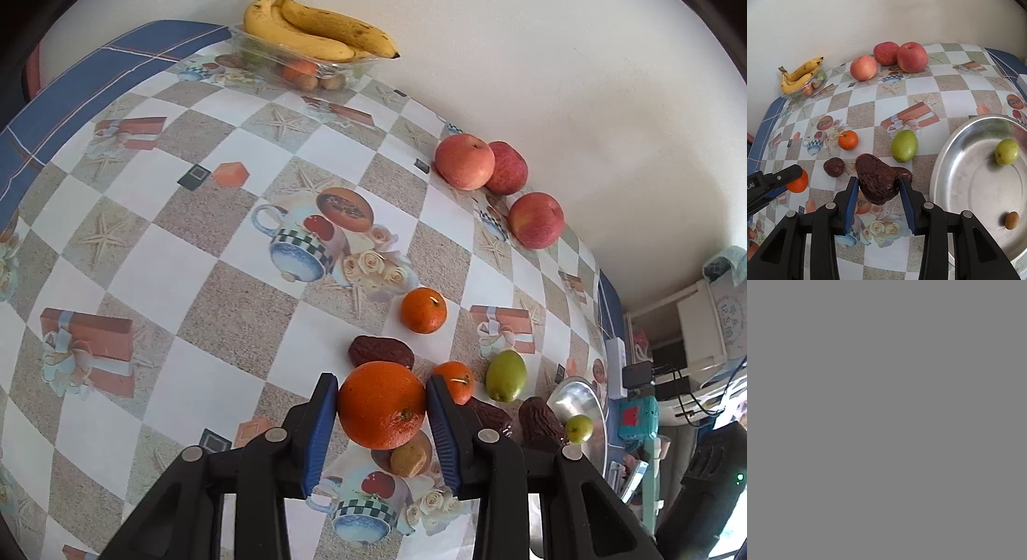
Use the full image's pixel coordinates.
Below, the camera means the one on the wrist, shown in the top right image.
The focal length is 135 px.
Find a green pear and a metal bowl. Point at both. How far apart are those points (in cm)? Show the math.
Green pear: pixel (905, 145), depth: about 17.4 cm
Metal bowl: pixel (955, 153), depth: about 16.3 cm
Difference across the image: about 7.2 cm
Depth difference = 17.4 - 16.3 = 1.1 cm
Total distance = sqrt(difference across the image^2 + depth difference^2) = sqrt(7.2^2 + 1.1^2) = 7.3 cm
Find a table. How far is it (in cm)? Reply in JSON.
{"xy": [922, 87], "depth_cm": 23.8}
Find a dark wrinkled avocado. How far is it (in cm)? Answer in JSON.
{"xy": [876, 178], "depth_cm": 10.8}
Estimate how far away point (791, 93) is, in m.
0.361
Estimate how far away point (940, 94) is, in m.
0.217
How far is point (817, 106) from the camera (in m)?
0.339
